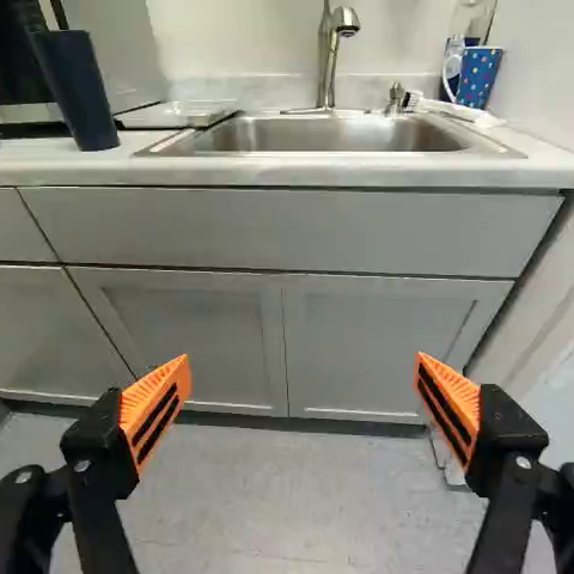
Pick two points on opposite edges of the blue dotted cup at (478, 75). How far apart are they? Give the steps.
Physical size: about 8.2 cm
Endpoints: (461, 70), (494, 80)
Size in the image = sqrt((494 - 461)^2 + (80 - 70)^2) = 34 px
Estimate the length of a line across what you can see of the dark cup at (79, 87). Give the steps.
Physical size: about 7.8 cm
Endpoints: (53, 95), (102, 81)
Size in the image = sqrt((102 - 53)^2 + (95 - 81)^2) = 51 px
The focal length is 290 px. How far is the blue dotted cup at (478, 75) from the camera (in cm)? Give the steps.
Depth = focal length * physical size / size in the image = 290 * 8.2 / 34 = 69.9 cm
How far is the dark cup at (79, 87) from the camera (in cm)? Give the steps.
Depth = focal length * physical size / size in the image = 290 * 7.8 / 51 = 44.4 cm
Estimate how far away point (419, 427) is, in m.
0.94
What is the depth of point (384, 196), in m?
0.45
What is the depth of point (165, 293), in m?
0.62
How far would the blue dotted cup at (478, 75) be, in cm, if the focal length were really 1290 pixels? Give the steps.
Depth = focal length * physical size / size in the image = 1290 * 8.2 / 34 = 311.1 cm
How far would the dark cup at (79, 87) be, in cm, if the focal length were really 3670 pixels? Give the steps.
Depth = focal length * physical size / size in the image = 3670 * 7.8 / 51 = 561.3 cm
